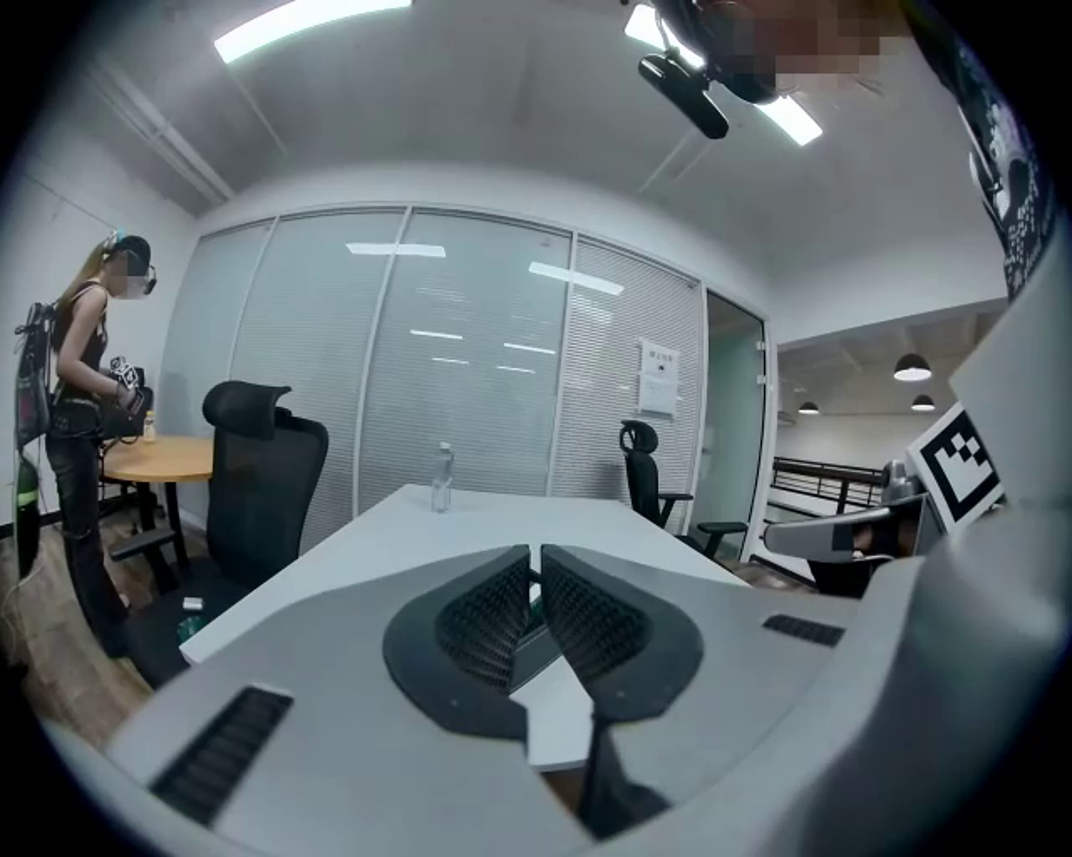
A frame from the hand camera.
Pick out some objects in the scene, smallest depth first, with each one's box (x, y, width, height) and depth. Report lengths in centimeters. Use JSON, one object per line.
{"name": "clear plastic bottle", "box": [430, 442, 24, 72], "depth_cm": 77.8}
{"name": "black office chair", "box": [620, 420, 127, 139], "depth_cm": 117.6}
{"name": "white paper sign", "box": [638, 338, 42, 79], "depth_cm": 151.8}

